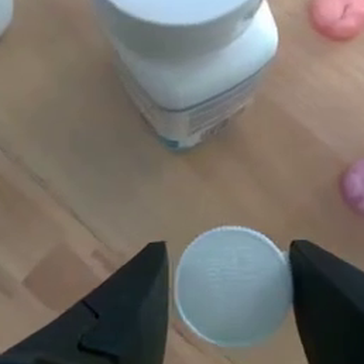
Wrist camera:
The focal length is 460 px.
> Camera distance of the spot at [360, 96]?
approximately 17.0 cm
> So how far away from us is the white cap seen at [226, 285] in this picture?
approximately 10.4 cm
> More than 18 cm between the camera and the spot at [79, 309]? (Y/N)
N
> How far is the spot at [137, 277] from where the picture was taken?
approximately 8.5 cm
